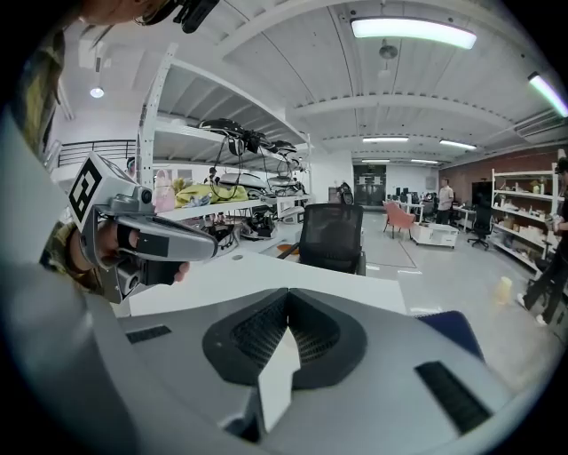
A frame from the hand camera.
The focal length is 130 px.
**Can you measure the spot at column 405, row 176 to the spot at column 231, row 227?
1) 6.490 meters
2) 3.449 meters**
1

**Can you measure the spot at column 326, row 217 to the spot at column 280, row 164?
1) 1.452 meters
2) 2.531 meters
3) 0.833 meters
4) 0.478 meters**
3

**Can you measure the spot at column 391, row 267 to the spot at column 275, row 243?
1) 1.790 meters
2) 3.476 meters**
1

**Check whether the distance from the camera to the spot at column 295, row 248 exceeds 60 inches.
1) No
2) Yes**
1

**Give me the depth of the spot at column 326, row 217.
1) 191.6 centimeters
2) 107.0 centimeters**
2

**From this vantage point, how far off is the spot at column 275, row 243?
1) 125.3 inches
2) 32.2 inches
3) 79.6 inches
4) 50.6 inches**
4

